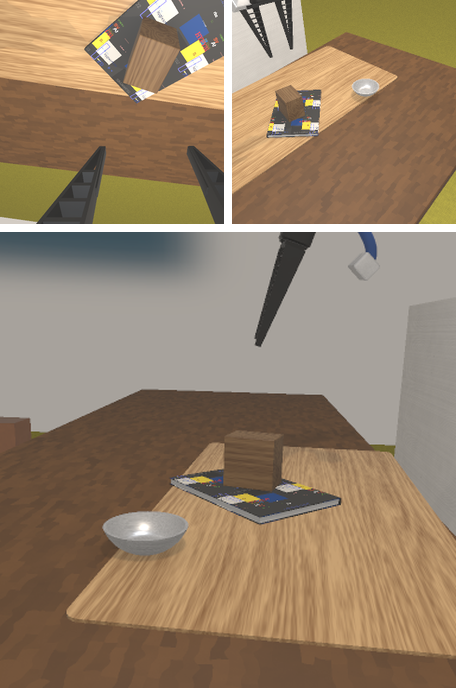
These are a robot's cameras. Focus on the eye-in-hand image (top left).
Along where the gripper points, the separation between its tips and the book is 6 inches.
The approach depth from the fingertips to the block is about 4 inches.
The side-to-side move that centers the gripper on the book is 3 inches right.
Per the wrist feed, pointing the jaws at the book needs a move up.
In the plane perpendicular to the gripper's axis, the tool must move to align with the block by 0 inches right and 2 inches up.
